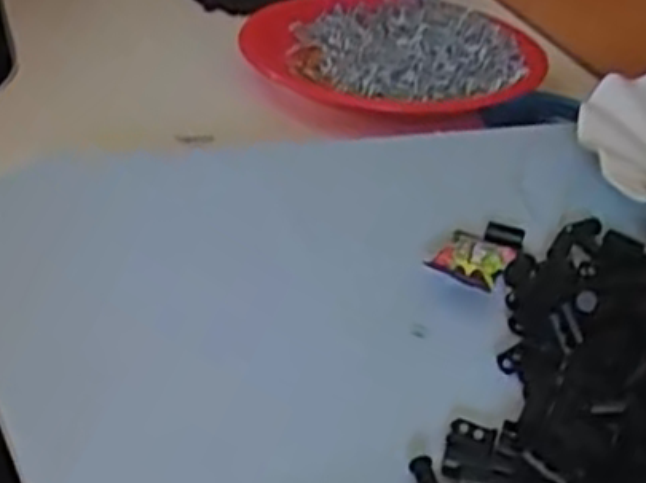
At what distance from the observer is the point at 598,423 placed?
0.394 meters

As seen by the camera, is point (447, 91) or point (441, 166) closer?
point (441, 166)

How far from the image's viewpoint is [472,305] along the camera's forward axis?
18.38 inches

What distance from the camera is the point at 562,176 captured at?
1.827ft

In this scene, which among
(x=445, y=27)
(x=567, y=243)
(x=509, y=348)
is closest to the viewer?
(x=509, y=348)

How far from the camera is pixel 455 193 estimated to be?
0.573 metres

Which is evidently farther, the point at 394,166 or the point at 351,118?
the point at 351,118

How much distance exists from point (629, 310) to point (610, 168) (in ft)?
0.446

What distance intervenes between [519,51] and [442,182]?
28.6cm

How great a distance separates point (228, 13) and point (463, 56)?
233mm

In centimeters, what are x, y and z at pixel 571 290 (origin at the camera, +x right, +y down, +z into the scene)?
(10.3, 2.0, 44.7)

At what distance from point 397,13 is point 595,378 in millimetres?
539

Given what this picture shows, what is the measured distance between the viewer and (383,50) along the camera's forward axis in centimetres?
82.3

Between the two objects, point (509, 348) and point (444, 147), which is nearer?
point (509, 348)

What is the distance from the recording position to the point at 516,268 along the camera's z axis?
1.576ft

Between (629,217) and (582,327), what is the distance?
108 millimetres

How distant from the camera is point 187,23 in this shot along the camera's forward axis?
0.950 m

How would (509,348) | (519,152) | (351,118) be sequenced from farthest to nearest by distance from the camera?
1. (351,118)
2. (519,152)
3. (509,348)

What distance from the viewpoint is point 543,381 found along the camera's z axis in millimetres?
421

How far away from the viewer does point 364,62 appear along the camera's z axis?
0.809 meters

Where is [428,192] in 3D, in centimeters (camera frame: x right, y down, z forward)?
(5.7, -2.7, 58.3)

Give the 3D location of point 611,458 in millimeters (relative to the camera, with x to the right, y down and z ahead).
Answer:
(100, 75, 374)

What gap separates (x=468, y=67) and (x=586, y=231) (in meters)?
0.315
